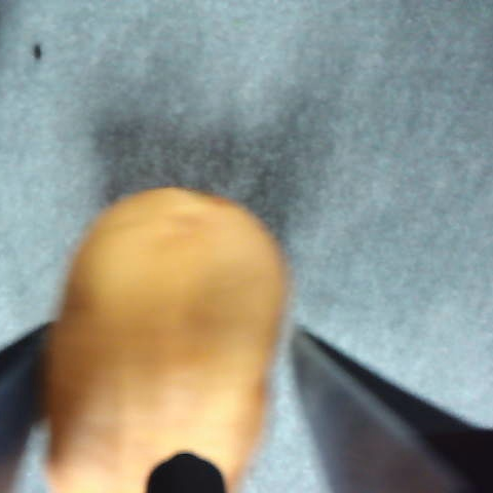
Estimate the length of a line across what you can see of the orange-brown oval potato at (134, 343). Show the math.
True span ≈ 5.0 cm
Opposite edges: (54, 326), (267, 371)
Span in pixels = √((267 − 54)² + (371 − 326)²) = 218 px
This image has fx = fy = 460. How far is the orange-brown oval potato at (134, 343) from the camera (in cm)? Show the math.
Distance from the camera = focal length × true span ÷ span in pixels = 460 × 5.0 ÷ 218 = 10.6 cm
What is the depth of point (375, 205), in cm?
13.7
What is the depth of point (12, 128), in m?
0.145
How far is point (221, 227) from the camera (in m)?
0.107
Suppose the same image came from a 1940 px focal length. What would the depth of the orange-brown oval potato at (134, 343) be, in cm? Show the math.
Distance from the camera = focal length × true span ÷ span in pixels = 1940 × 5.0 ÷ 218 = 44.5 cm
